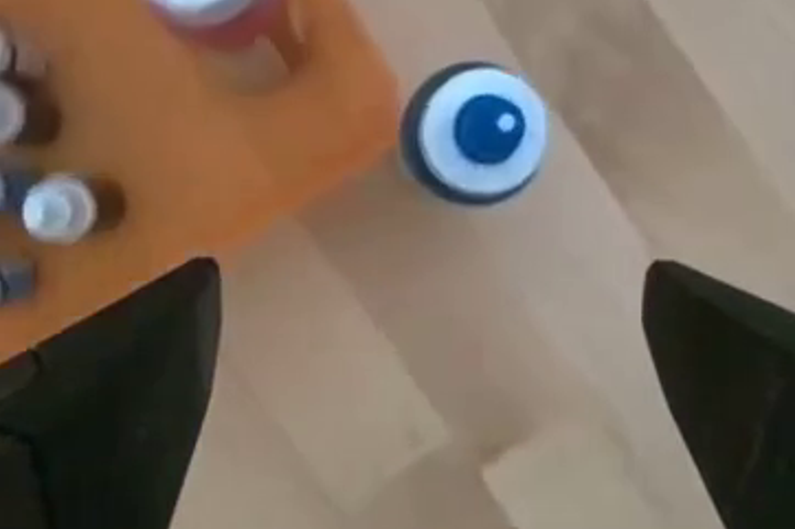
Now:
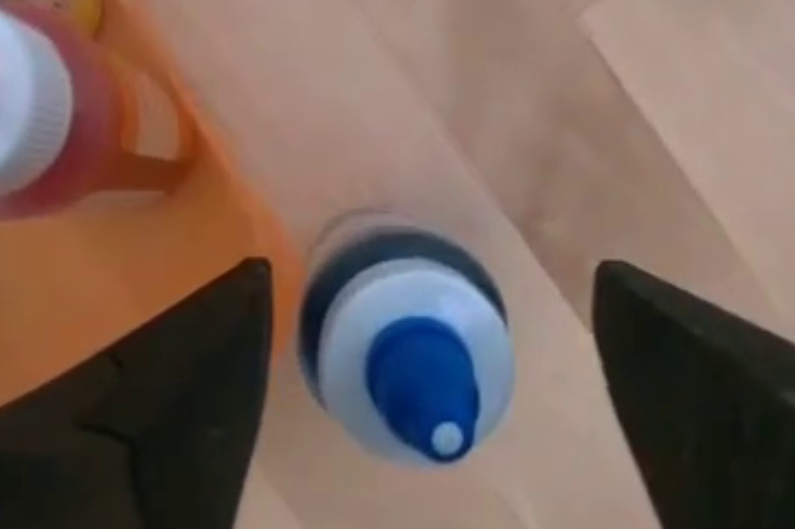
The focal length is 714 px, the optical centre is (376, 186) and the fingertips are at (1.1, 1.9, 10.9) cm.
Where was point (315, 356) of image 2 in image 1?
[416, 131]
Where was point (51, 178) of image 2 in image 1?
[241, 20]
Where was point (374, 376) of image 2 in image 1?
[458, 127]
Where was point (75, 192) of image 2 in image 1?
[249, 39]
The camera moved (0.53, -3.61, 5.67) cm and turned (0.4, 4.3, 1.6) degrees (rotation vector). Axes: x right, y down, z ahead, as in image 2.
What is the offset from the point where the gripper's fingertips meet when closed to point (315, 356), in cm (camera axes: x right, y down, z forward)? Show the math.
Same point in image 1: (416, 131)
Lens distortion: small
Corrected for the turn = (416, 131) rotated by (-0.4, -4.3, -1.6) degrees = (361, 136)
Disparity in y = 136 − 356 = -220 px
Pixels from centre = 136 − 186 = -50 px
Depth = (focal length × move down − pixels from centre × move ahead) ÷ disparity = (714 × (-3.61) − (-50) × 5.67) ÷ (-220) = (-2577.54 − (-283.5)) ÷ (-220) = -2294.04 ÷ (-220) = 10.4 cm
Right of the camera = (x − centre x) × depth ÷ focal length = (315 − 376) × 10.4 ÷ 714 = -0.9 cm
Down from the camera = (y − centre y) × depth ÷ focal length = (356 − 186) × 10.4 ÷ 714 = 2.5 cm
Offset = (right, down, depth) − fingertips = (-0.9, 2.5, 10.4) − (1.1, 1.9, 10.9) = (-2.0, 0.6, -0.5) cm
Between the fingers? yes
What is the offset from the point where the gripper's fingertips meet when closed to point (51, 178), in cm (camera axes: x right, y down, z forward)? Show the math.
Same point in image 1: (241, 20)
Lens distortion: small
Corrected for the turn = (241, 20) rotated by (-0.4, -4.3, -1.6) degrees = (180, 27)
Disparity in y = 27 − 178 = -151 px
Pixels from centre = 27 − 186 = -159 px
Depth = (focal length × move down − pixels from centre × move ahead) ÷ disparity = (714 × (-3.61) − (-159) × 5.67) ÷ (-151) = (-2577.54 − (-901.53)) ÷ (-151) = -1676.01 ÷ (-151) = 11.1 cm
Right of the camera = (x − centre x) × depth ÷ focal length = (51 − 376) × 11.1 ÷ 714 = -5.1 cm
Down from the camera = (y − centre y) × depth ÷ focal length = (178 − 186) × 11.1 ÷ 714 = -0.1 cm
Offset = (right, down, depth) − fingertips = (-5.1, -0.1, 11.1) − (1.1, 1.9, 10.9) = (-6.2, -2.0, 0.2) cm
Between the fingers? no
